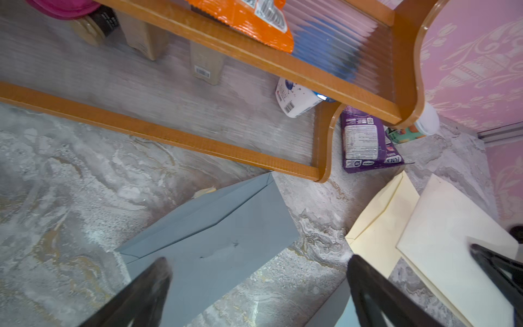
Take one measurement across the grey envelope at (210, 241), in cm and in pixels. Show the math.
True size ≈ 12.8 cm
Edge pixels: (185, 203), (238, 284)
Size in the image = sqrt((238 - 185)^2 + (284 - 203)^2) = 97 px
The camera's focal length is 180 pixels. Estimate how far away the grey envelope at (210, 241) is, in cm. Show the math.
Distance from the camera = focal length * true size / size in the image = 180 * 12.8 / 97 = 23.8 cm
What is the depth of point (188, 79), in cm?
28.4
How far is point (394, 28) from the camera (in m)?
0.216
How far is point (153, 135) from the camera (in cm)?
23.4
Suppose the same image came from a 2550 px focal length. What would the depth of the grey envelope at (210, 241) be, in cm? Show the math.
Distance from the camera = focal length * true size / size in the image = 2550 * 12.8 / 97 = 336.5 cm
